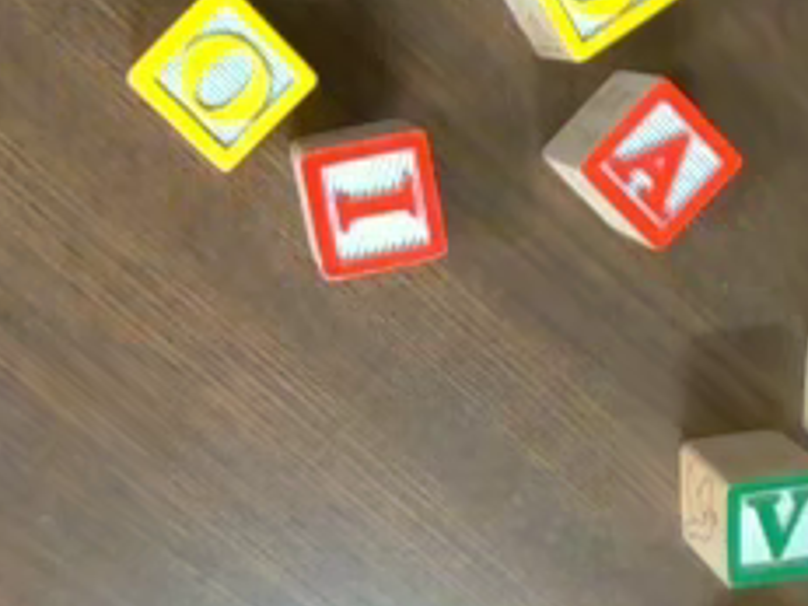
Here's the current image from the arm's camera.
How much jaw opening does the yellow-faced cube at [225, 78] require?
The yellow-faced cube at [225, 78] has a width of 0.03 m.
